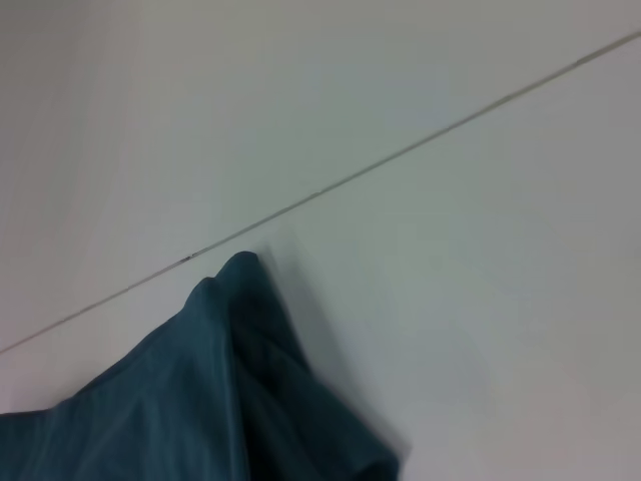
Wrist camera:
How far away from the viewer does point 302,448 sit?
1: 54 cm 2: 32 cm 3: 19 cm
2
Camera-to-point 399,136 range?
1: 71 cm 2: 133 cm 3: 38 cm
3
Is point 254,416 less than 20 cm out from the lens?
1: Yes 2: No
2
Depth estimate for the shirt located at 240,400, please.
1: 33 cm 2: 7 cm 3: 16 cm
1
what is distance between point 302,448 and point 171,98
1: 33 cm 2: 20 cm
1
